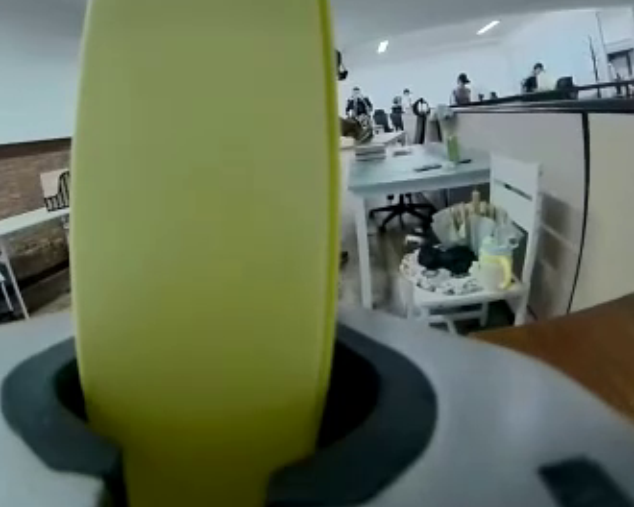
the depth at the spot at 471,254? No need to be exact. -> about 119 centimetres
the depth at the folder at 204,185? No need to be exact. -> about 5 centimetres
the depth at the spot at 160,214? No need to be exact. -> about 5 centimetres
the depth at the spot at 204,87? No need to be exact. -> about 5 centimetres
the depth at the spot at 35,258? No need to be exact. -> about 198 centimetres
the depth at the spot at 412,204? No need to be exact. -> about 285 centimetres
